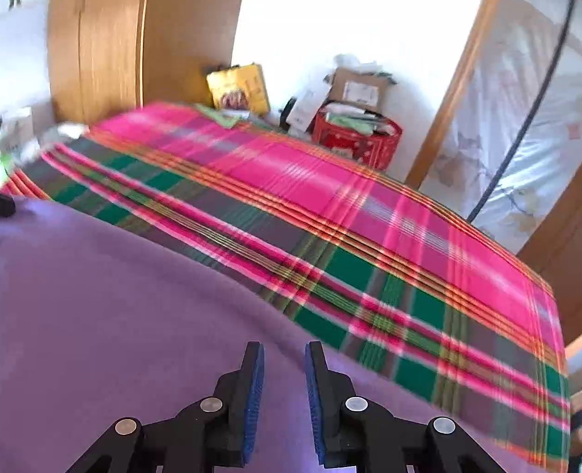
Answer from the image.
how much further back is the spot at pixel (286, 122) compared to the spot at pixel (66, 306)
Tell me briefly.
Close to 1023 mm.
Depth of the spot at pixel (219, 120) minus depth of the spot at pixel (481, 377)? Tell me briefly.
The gap is 245 mm.
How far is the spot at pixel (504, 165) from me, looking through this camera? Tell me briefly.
1129 mm or so.
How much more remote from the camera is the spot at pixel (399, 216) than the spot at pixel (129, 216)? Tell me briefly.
Approximately 79 mm.
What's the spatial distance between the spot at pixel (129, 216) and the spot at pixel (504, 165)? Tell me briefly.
I'd say 1577 mm.
